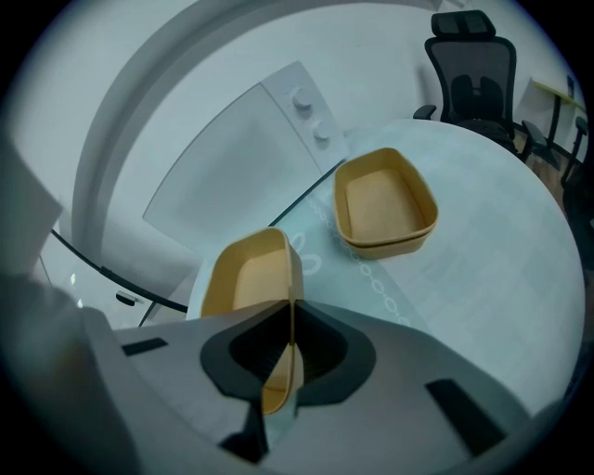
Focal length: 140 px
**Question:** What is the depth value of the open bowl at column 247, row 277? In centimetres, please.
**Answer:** 17.6 centimetres

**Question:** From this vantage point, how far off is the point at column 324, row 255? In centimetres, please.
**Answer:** 22.7 centimetres

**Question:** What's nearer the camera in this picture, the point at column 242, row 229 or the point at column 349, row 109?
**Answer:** the point at column 242, row 229

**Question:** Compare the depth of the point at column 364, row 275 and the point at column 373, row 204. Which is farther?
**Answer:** the point at column 373, row 204

